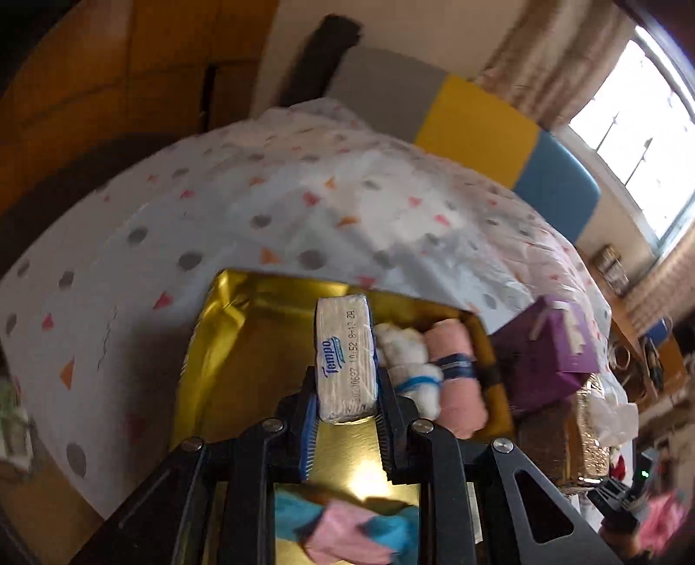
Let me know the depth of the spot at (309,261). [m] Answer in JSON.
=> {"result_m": 0.308}
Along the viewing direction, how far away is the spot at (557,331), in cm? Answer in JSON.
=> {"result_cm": 19.9}
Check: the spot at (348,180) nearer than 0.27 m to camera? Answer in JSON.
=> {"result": false}
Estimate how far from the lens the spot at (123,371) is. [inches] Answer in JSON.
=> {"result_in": 6.8}
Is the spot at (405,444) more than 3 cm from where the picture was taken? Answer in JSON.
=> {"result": true}
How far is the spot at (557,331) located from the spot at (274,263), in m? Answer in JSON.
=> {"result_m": 0.314}
